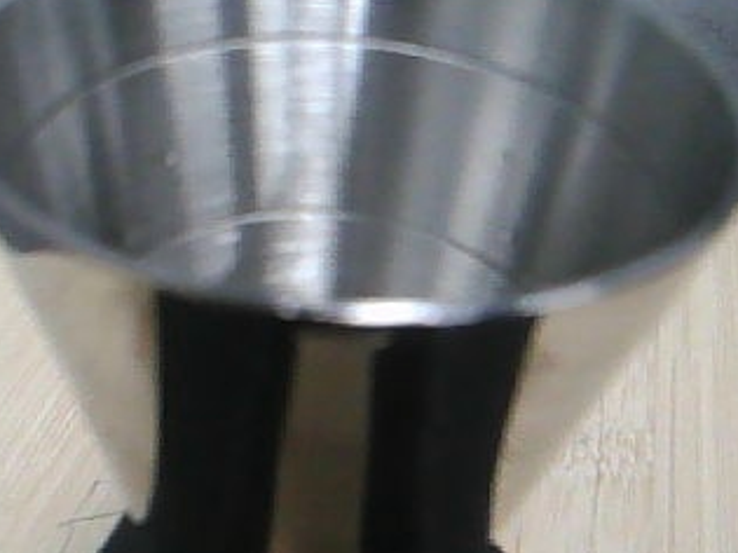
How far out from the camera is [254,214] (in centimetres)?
11.1

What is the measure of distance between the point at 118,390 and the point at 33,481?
0.140 metres

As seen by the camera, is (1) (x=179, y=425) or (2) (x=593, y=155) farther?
(2) (x=593, y=155)

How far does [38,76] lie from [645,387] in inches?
6.31

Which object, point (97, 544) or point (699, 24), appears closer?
point (97, 544)

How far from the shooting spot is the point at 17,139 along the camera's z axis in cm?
8.3

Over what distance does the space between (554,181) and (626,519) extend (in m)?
0.112

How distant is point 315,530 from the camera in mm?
68

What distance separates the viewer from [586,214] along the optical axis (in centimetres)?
9.6

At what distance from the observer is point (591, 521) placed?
196 millimetres

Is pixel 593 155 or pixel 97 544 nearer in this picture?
pixel 593 155

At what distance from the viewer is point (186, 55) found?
0.325ft

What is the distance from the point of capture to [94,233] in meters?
0.095

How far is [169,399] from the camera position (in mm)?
61

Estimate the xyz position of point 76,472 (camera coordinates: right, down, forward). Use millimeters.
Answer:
(-50, 33, 197)

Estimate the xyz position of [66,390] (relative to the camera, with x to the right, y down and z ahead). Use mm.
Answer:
(-56, 21, 212)

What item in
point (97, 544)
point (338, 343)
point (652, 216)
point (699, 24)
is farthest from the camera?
point (699, 24)

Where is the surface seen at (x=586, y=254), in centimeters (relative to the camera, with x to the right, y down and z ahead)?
(1.8, -0.2, 9.6)

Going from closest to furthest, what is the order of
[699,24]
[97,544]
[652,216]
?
1. [652,216]
2. [97,544]
3. [699,24]

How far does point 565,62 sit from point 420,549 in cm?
4.4

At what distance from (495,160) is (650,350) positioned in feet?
0.449

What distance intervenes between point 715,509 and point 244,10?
13.6 cm

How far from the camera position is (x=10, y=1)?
3.25 inches
